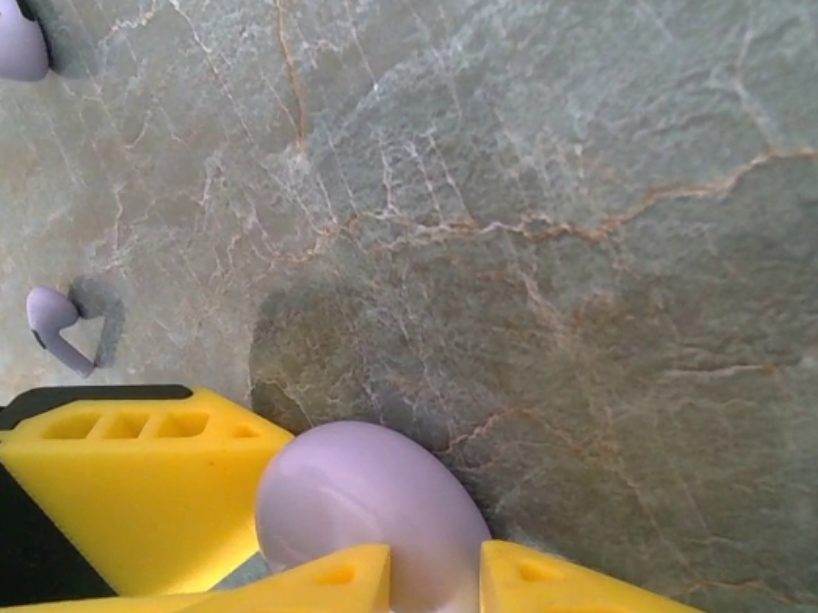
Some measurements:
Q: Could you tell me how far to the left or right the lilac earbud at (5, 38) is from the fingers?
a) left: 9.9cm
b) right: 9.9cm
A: a
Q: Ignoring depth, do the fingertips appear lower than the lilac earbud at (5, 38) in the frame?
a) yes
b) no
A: a
